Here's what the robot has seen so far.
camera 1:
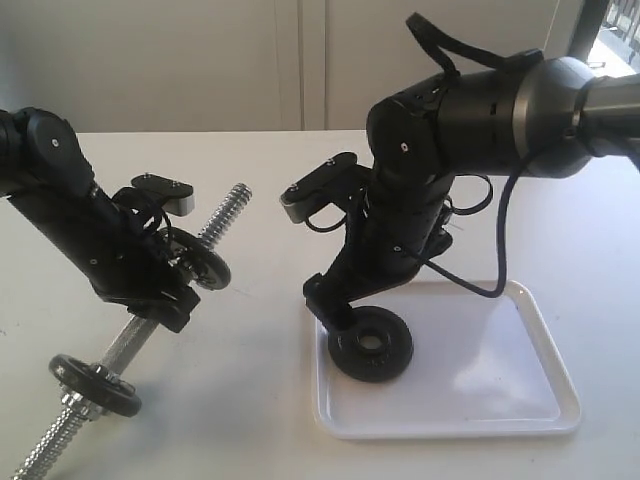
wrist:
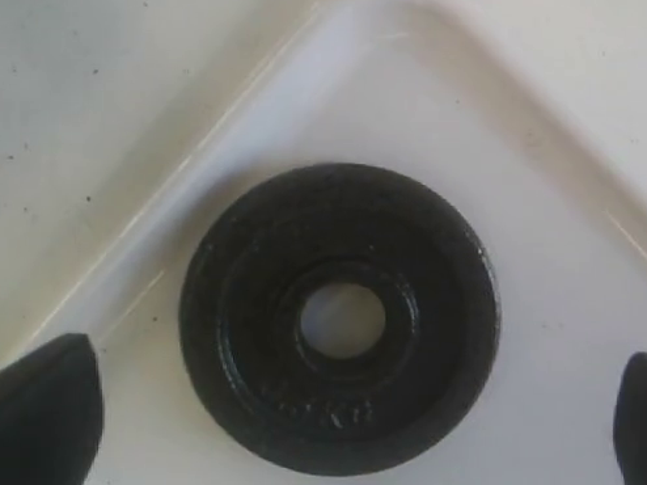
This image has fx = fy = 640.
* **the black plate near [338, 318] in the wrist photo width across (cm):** 8
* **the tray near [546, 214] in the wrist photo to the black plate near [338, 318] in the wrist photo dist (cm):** 7
